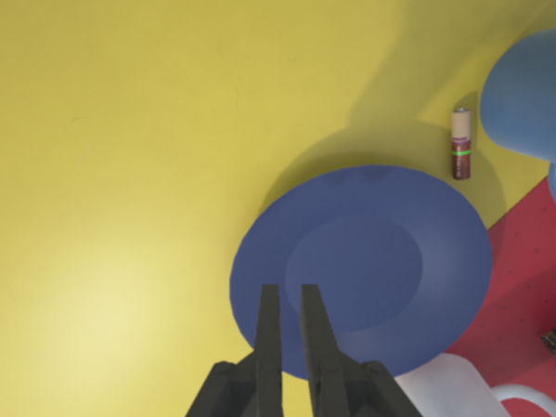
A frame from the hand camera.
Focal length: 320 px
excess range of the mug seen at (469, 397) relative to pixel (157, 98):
48 mm
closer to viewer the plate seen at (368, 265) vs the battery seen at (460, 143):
The battery
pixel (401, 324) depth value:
255 mm
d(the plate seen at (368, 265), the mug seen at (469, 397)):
126 mm
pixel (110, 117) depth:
194 mm
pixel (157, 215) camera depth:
219 mm
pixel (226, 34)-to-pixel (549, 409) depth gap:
64 mm
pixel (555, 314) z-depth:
267 mm
